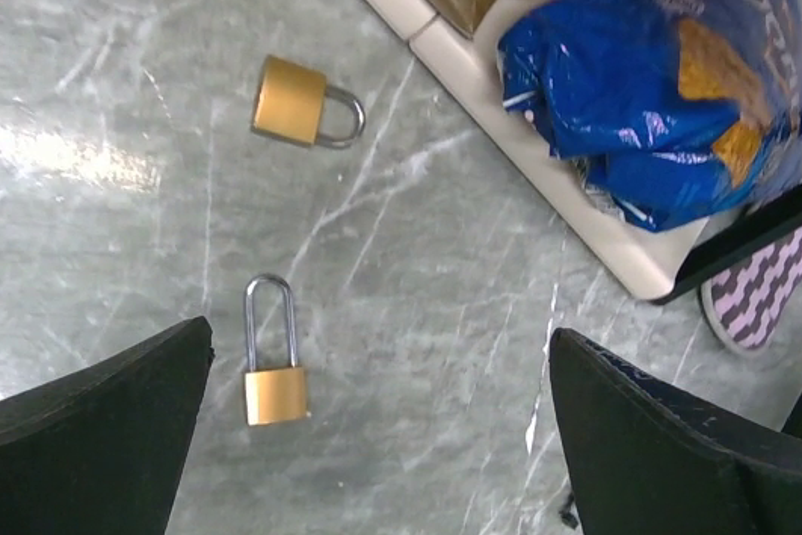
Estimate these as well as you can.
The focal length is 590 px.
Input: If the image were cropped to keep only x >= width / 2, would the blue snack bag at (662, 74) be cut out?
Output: No
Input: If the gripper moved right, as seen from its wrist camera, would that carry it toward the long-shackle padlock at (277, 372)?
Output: No
